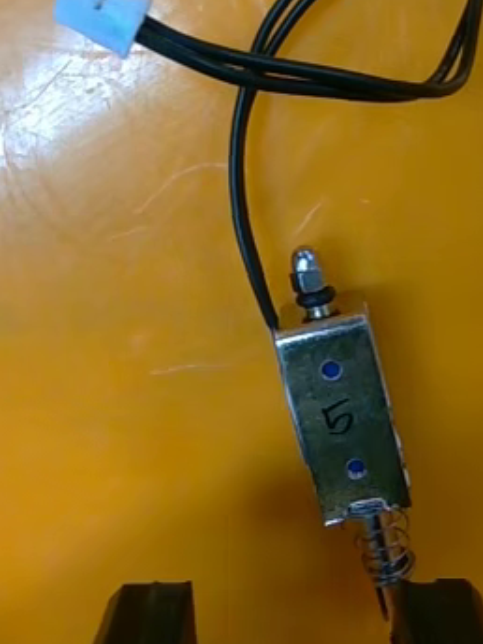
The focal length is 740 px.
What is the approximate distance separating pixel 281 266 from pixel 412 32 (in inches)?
1.58

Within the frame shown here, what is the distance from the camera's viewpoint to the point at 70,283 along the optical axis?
0.120 metres

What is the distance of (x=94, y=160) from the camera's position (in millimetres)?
114

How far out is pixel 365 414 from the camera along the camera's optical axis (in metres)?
0.105

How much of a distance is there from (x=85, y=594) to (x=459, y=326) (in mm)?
80

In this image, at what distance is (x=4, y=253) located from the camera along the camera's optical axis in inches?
4.72

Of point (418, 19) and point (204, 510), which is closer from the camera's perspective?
point (418, 19)

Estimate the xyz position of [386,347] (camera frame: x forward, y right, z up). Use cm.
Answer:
(11.6, 2.3, -0.4)

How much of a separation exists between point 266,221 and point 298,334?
0.065 ft

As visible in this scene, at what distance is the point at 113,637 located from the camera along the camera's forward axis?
3.66 inches

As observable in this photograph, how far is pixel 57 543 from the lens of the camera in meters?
0.133

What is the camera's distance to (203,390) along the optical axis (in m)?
0.122

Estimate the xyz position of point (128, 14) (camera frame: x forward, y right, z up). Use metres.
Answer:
(0.103, -0.016, 0.044)

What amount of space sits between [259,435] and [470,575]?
1.70 inches

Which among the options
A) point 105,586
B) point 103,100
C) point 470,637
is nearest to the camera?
point 470,637

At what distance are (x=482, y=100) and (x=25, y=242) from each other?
0.074m

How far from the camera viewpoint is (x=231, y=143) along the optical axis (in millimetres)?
109

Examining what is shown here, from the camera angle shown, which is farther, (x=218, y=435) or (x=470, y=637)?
(x=218, y=435)

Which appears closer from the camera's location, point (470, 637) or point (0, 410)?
point (470, 637)

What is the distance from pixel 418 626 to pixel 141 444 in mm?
55

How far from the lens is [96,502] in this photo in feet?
0.427

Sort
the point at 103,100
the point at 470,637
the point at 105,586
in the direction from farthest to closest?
the point at 105,586
the point at 103,100
the point at 470,637

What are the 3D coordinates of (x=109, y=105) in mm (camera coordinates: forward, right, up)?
(111, -20, 33)
